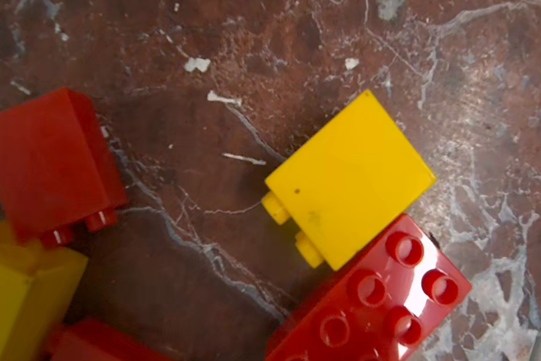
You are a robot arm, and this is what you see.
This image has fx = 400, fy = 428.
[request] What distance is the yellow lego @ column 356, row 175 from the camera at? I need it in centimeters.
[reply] 11.4 cm
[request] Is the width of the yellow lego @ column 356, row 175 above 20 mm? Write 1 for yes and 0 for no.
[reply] 1
